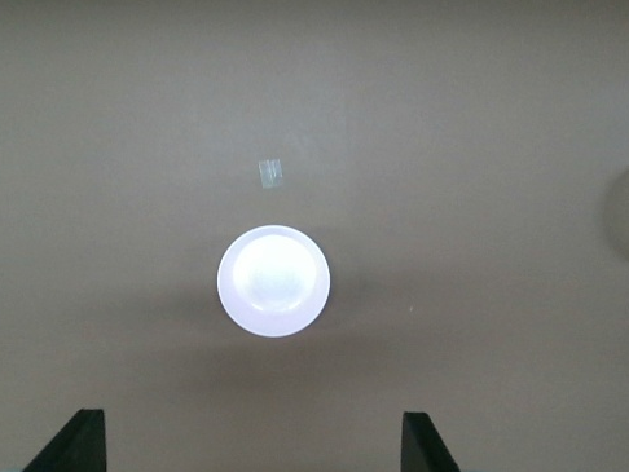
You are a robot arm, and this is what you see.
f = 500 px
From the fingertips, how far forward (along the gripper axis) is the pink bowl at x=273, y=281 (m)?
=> 0.412 metres
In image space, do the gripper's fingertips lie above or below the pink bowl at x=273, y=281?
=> below
